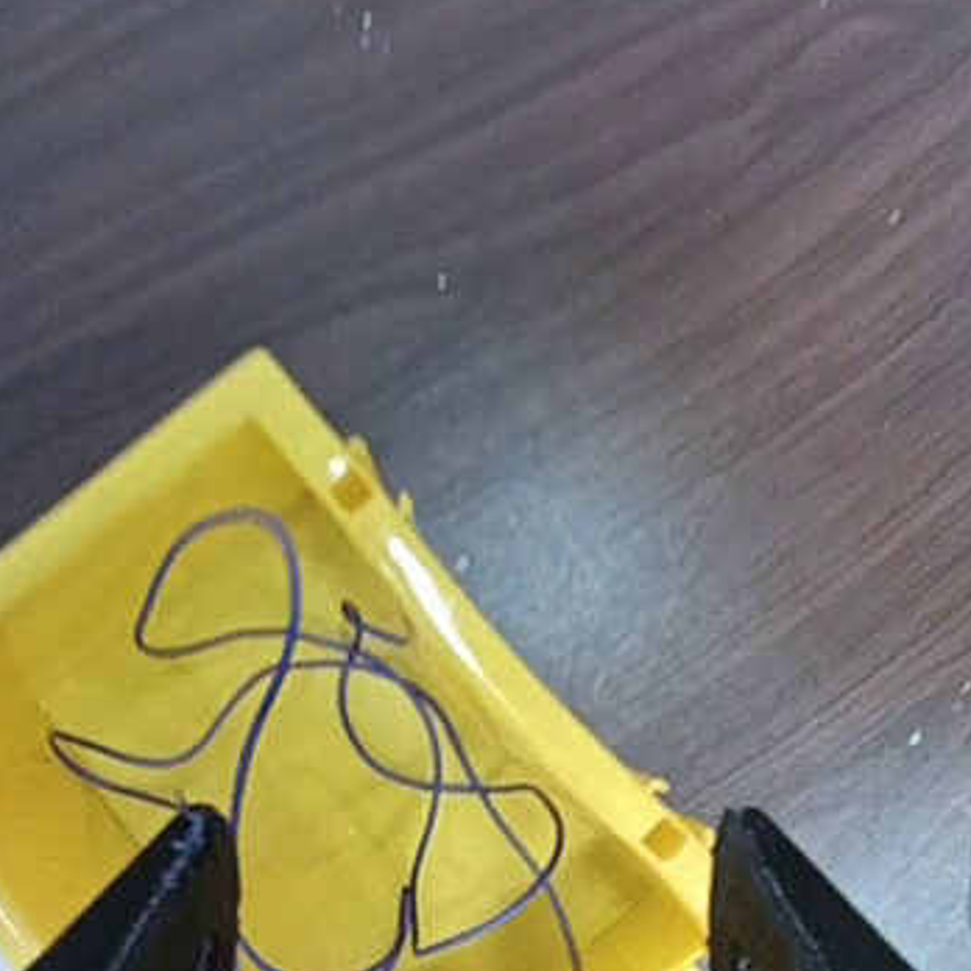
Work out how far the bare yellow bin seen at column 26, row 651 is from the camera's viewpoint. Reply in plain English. Estimated at 19.1 centimetres.
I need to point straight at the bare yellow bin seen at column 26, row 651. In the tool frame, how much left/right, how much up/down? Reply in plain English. Shift 10.1 centimetres left and 5.0 centimetres down.
